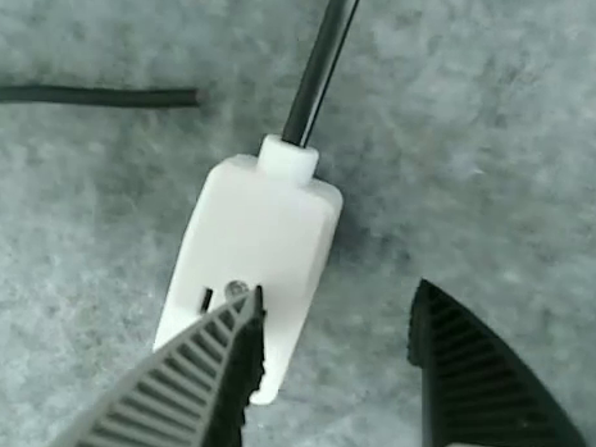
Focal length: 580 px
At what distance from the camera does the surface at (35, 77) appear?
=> ~137 millimeters
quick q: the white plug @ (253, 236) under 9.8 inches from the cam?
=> yes
